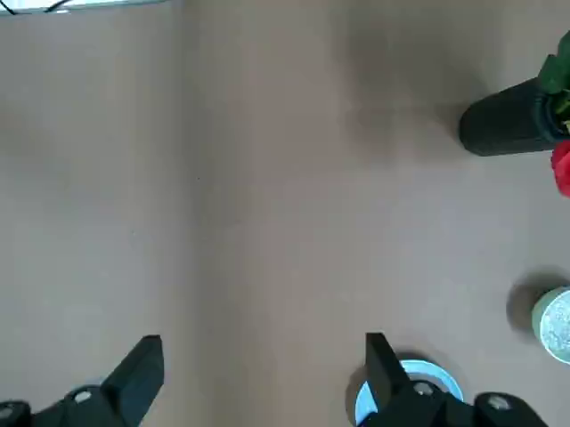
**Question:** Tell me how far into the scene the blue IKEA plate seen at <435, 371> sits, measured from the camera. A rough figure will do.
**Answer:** about 0.62 meters

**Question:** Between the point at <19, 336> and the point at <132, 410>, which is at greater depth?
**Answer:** the point at <19, 336>

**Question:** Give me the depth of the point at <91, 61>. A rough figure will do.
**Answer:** about 0.59 meters

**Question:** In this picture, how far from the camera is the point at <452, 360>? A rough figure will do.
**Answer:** about 0.64 meters

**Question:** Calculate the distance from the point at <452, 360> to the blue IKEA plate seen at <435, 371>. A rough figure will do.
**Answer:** about 0.04 meters

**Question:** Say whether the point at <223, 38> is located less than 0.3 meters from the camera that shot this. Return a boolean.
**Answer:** false

